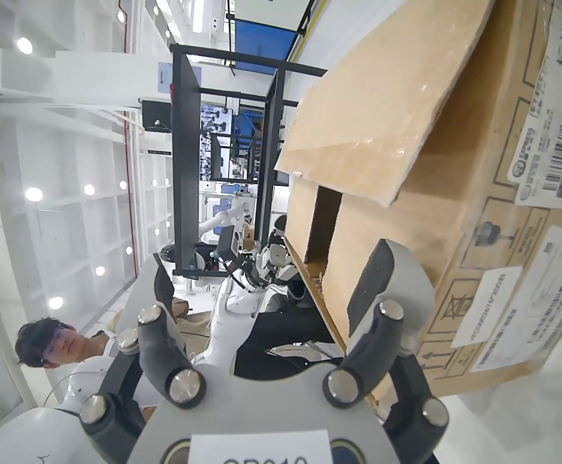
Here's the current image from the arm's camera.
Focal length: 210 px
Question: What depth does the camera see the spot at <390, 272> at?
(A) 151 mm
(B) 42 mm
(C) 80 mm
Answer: C

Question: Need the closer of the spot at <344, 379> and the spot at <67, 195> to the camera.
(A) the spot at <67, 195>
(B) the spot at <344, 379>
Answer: B

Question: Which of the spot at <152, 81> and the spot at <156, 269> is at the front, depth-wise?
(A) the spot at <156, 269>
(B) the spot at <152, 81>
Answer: A

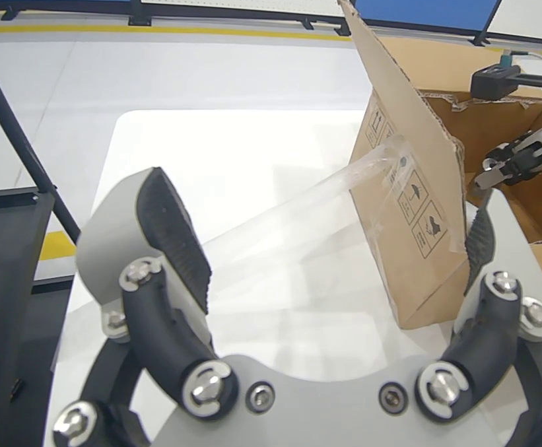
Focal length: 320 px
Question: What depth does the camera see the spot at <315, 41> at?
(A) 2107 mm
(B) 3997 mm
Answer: A

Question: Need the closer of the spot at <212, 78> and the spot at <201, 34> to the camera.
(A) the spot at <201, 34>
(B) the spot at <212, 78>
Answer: B

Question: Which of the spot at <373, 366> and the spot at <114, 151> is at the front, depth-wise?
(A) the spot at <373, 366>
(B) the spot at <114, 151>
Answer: A

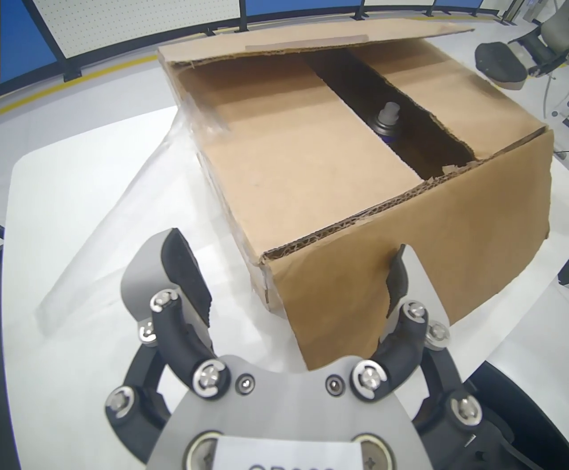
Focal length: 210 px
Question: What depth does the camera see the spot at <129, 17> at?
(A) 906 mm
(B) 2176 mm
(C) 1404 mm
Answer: C

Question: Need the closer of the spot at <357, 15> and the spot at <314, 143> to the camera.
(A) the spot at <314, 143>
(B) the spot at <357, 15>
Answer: A

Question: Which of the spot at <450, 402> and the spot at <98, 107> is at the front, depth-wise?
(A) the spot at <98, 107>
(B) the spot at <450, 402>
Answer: B

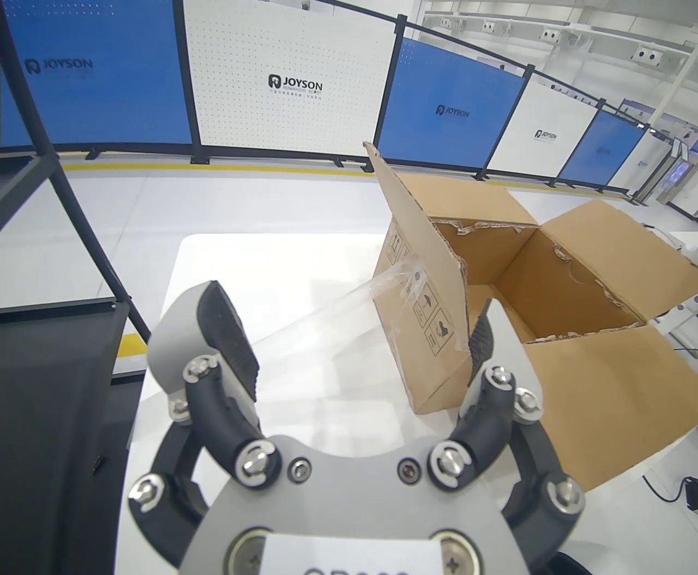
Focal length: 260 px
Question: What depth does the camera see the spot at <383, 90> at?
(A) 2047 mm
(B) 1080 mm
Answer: A

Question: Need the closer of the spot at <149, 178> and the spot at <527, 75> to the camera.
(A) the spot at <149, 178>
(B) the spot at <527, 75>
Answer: A

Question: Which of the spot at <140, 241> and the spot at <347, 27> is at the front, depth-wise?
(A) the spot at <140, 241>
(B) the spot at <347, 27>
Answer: A

